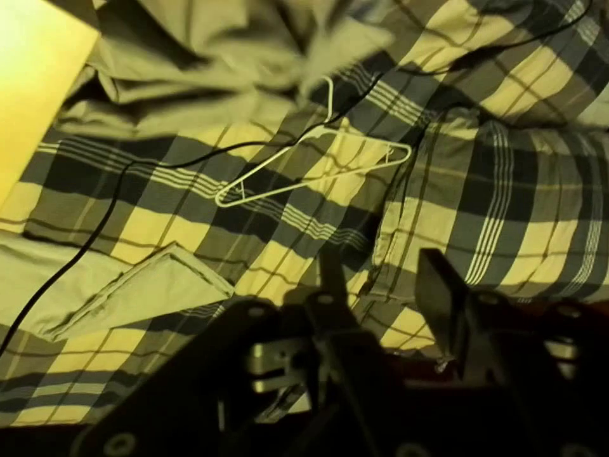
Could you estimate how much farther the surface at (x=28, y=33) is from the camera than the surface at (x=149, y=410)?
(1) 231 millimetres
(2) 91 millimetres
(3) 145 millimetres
3
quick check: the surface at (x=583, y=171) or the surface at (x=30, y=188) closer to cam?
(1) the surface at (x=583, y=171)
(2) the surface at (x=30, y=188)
2
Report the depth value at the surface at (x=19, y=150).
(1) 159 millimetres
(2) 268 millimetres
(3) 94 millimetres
2
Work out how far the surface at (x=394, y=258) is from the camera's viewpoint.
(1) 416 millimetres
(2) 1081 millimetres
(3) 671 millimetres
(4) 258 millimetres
3
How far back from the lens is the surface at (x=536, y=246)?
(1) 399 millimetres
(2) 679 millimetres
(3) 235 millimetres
2
